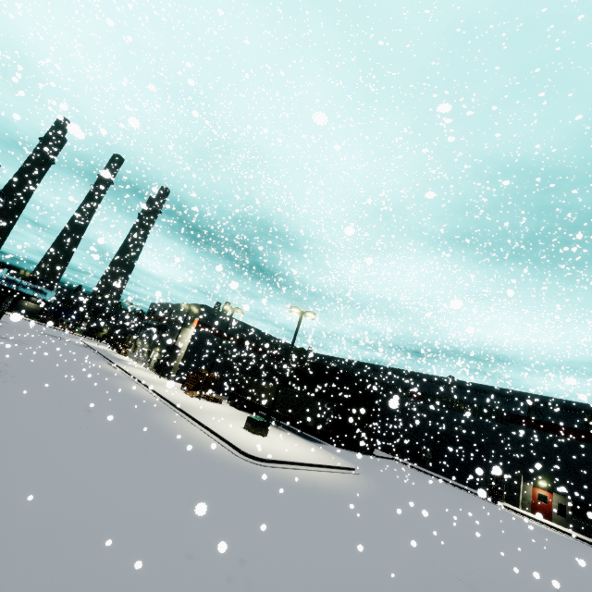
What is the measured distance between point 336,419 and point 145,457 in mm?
23839

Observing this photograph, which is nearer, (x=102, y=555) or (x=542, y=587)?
(x=102, y=555)

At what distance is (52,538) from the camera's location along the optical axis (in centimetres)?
588

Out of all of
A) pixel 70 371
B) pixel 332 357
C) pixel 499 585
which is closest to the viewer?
pixel 499 585

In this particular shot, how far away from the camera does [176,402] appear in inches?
941

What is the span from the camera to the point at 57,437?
10625 mm

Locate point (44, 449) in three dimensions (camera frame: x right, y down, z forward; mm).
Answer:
(-8034, 4897, 9469)

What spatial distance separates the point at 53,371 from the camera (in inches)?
855

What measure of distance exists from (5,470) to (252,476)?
28.7 ft

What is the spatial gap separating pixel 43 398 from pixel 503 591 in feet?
68.1

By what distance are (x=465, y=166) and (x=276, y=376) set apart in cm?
3437

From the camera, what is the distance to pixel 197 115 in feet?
19.5

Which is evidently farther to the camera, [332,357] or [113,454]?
[332,357]

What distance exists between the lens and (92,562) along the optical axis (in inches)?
221

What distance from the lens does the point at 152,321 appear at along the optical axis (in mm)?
54062

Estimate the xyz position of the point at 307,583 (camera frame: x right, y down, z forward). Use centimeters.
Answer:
(28, 691, 712)

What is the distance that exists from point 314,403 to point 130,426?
1901 cm

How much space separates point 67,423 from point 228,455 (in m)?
7.39

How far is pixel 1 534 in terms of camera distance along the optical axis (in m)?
5.58

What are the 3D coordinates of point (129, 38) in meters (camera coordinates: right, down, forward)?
(-5.04, -7.83, 8.99)

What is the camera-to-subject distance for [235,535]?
8156 millimetres

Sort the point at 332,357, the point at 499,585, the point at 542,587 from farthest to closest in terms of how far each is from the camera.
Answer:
the point at 332,357, the point at 542,587, the point at 499,585
